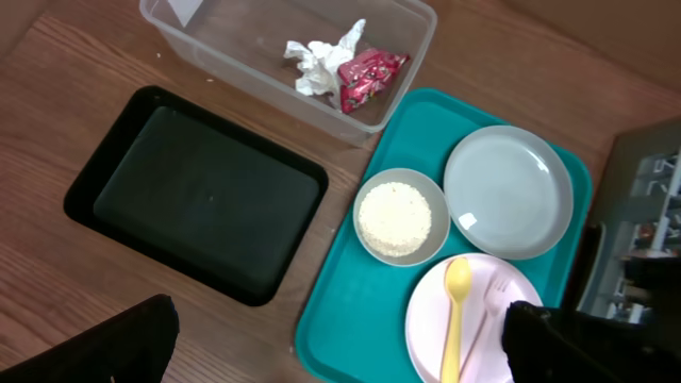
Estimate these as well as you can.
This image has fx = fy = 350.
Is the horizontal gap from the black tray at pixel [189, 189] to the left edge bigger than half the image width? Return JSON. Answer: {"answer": "no"}
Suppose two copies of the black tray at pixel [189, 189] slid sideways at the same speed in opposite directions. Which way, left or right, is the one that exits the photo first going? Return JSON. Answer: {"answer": "left"}
